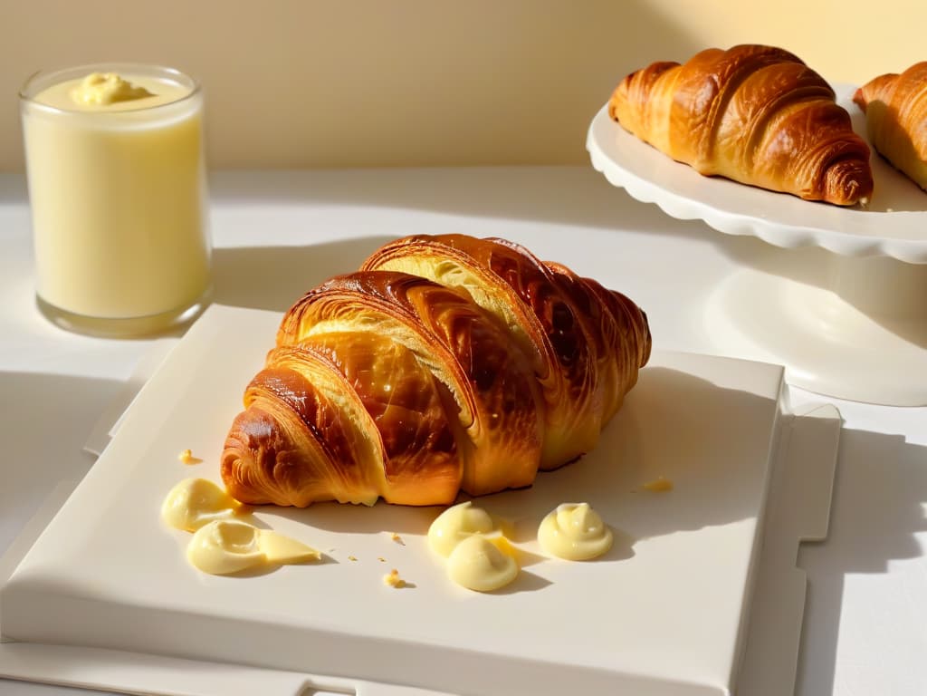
(1) Estimate the true distance between the croissant near 432,380 and the butter dollop on glass near 106,90. I need it in mm. Roughly is fine. Leave out the unit.
Solution: 204
(2) How far from the camera would you say the butter dollop near 243,547 is? I need it in mm. Roughly is fine. Leave out the unit.
Solution: 555
(3) Is point 257,75 located more distant from the camera compared to the butter dollop on glass near 106,90? True or false?
Solution: true
(4) For this photo, is the glass of butter near 118,197 or the croissant near 432,380 closer to the camera?
Solution: croissant
(5) Check whether the distance from the camera to the glass rim near 107,69 is below 1000 millimeters. True or false?
Solution: true
(6) Please report how much more distance separates the camera from point 545,181 than from point 690,110. I need it in mm. Roughly is fine. Leave out the unit.
Solution: 172
(7) How far away does point 612,261 sit from the point where this was shot? I need it in mm. Roughly is fine. Leave out the unit.
Solution: 795
(8) Calculate the distance from the glass of butter near 118,197 to the glass rim near 107,69. I need it in mm. Roughly is fine. Leave out the unit.
Solution: 63
